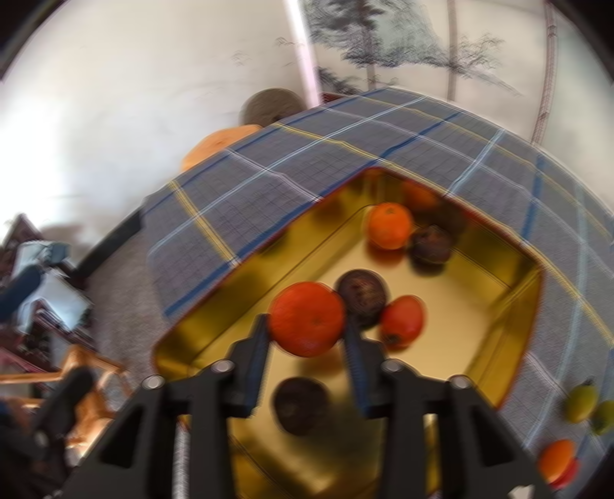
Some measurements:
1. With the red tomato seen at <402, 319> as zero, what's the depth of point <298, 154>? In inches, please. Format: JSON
{"value_in": 7.1}
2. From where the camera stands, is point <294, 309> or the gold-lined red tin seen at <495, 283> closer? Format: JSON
{"value": "point <294, 309>"}
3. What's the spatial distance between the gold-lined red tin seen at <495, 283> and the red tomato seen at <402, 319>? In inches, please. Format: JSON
{"value_in": 4.3}
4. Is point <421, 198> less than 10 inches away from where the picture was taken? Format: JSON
{"value": true}
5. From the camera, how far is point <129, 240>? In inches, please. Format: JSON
{"value_in": 53.8}
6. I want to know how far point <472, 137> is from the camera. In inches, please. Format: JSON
{"value_in": 11.6}
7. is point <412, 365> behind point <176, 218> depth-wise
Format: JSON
{"value": false}
